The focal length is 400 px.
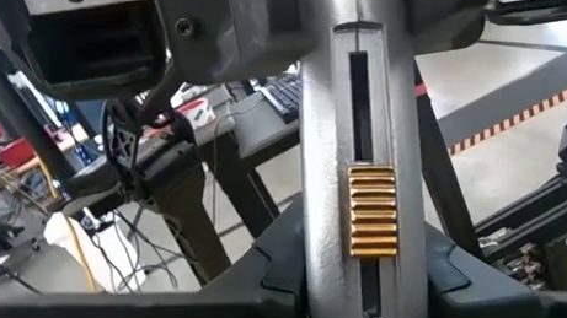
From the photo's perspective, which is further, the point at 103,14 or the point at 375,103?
the point at 103,14

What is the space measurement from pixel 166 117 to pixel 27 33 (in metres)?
0.343

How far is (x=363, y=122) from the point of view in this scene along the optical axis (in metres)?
0.063

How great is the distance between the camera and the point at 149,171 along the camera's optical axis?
445 mm

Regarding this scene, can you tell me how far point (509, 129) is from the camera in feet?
7.340

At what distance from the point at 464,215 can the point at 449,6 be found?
56.5 cm

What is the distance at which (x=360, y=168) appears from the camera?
0.063 m

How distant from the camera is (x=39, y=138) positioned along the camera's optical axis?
3.192ft

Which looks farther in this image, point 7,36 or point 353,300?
point 7,36

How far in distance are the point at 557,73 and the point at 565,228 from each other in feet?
8.046

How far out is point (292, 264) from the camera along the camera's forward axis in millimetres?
67

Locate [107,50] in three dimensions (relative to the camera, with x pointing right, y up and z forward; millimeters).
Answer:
(-59, 37, 136)

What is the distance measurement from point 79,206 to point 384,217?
3.478 ft

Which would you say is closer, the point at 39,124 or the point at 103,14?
the point at 103,14

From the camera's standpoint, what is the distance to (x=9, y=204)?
12.408 feet

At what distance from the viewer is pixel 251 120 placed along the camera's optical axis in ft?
3.892

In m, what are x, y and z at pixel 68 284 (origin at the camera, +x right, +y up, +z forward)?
(-1.548, -0.903, 2.970)

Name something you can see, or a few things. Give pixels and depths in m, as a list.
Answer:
- gold slider [373, 214]: 0.062 m
